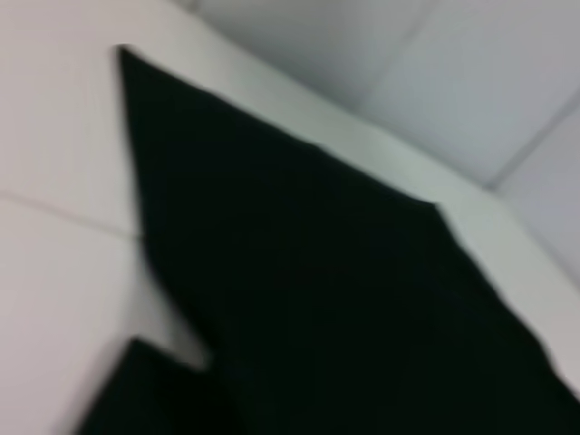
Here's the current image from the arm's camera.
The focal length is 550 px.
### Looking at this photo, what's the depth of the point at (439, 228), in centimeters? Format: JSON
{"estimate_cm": 77.2}

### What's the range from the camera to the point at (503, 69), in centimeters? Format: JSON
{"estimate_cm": 100.9}

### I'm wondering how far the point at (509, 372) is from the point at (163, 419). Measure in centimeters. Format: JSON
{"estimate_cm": 40.7}

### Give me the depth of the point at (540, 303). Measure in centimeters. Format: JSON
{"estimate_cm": 81.1}

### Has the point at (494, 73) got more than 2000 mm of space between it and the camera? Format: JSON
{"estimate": false}

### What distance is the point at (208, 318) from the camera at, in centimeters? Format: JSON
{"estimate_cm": 35.1}

